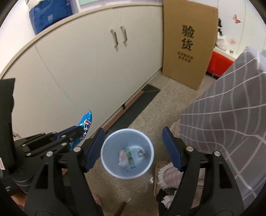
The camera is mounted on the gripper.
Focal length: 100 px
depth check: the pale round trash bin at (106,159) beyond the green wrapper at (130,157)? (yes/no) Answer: No.
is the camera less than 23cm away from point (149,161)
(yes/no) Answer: No.
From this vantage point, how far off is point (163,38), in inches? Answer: It's roughly 31.8in from the lens.
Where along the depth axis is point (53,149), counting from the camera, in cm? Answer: It's roughly 6.8cm from the lens.
